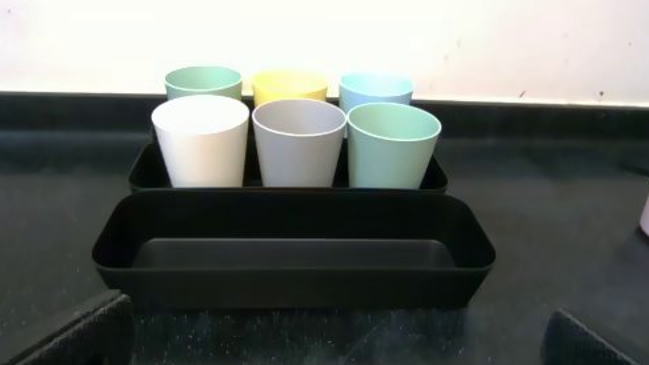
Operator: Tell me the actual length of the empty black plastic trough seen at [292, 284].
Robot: Approximately 26.0 cm.
